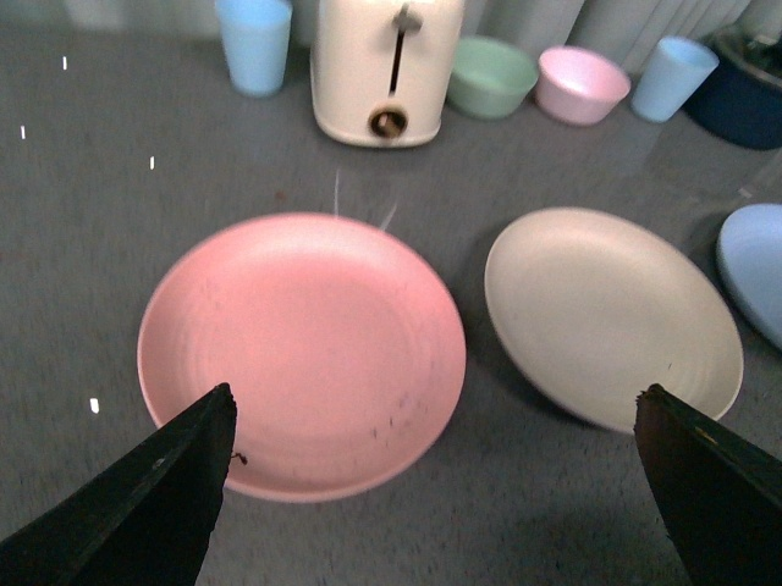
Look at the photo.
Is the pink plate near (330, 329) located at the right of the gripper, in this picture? No
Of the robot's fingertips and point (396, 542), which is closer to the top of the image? The robot's fingertips
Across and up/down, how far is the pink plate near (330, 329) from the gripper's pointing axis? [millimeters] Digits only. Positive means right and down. [-54, 136]
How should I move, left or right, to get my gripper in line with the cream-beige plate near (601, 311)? right
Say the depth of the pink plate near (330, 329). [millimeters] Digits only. 373
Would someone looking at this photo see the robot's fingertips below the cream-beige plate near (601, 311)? Yes
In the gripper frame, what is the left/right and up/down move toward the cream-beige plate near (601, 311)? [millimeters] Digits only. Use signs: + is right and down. [174, 149]
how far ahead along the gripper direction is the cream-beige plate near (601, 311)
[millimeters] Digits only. 281
